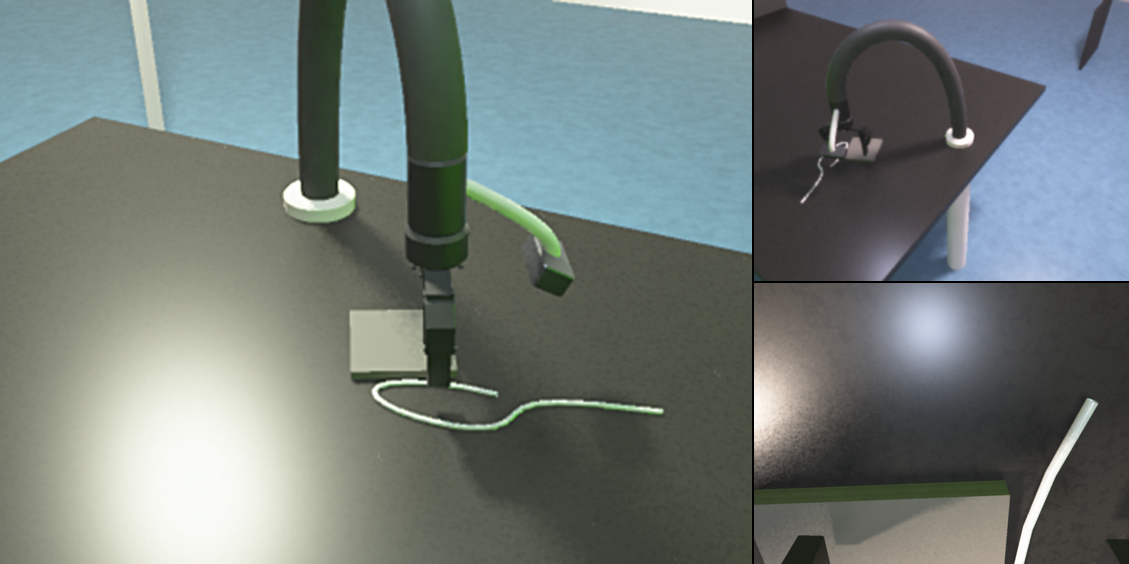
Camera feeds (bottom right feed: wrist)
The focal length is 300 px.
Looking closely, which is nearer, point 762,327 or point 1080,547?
point 762,327

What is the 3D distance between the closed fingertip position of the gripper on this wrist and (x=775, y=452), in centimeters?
8.0

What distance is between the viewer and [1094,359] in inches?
3.87

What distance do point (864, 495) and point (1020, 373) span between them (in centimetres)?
7.3

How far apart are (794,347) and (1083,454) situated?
0.110 meters

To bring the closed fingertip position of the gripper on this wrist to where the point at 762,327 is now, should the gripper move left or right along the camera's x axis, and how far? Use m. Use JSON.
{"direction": "left", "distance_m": 0.064}

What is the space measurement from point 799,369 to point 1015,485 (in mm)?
91

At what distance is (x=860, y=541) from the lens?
11.9cm

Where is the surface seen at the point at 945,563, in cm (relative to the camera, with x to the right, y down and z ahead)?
(0.2, 5.9, 12.5)

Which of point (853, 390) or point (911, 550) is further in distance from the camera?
point (911, 550)

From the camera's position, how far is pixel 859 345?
0.095m

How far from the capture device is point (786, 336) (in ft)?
0.306

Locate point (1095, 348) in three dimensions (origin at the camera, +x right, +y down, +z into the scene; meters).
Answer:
(0.050, -0.024, 0.097)

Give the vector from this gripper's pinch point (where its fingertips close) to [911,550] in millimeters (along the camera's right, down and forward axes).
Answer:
(-20, 3, 14)

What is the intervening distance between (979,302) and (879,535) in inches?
3.67

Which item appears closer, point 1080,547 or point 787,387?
point 787,387

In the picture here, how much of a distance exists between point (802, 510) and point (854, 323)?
7.1cm

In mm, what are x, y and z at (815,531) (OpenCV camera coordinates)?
(-49, 42, 116)

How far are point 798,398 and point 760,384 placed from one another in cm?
1.3

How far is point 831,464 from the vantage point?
11.4cm

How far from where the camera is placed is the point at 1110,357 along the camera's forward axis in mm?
98

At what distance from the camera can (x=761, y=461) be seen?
11.3 cm

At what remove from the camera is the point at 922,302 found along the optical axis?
0.294ft

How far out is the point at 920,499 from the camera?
11.0cm
